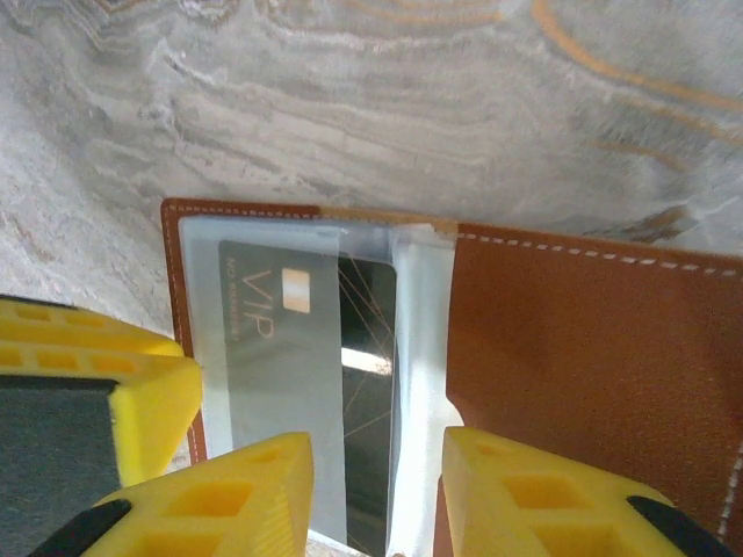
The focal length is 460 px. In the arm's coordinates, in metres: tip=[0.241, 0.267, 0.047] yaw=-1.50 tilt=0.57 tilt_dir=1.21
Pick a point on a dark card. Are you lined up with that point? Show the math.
Dark card: at (370, 337)
Spot straight below the gripper: (423, 404)
Error right in the picture: about -0.012 m
Error up in the picture: about 0.017 m
Picture right, in the arm's axes = (cos(yaw), sin(yaw)) = (cos(-1.50), sin(-1.50)) = (0.071, -0.997)
Picture up, in the arm's axes = (-sin(yaw), cos(yaw)) = (0.997, 0.071)
Move = error right * picture right + error up * picture up = -0.012 * (0.071, -0.997) + 0.017 * (0.997, 0.071) = (0.016, 0.013) m
Target = tip + move = (0.241, 0.267) + (0.016, 0.013) = (0.257, 0.280) m
Distance to move = sqrt(0.016^2 + 0.013^2) = 0.021 m
Lined up (within 0.02 m)? 0.021 >= 0.02, so no
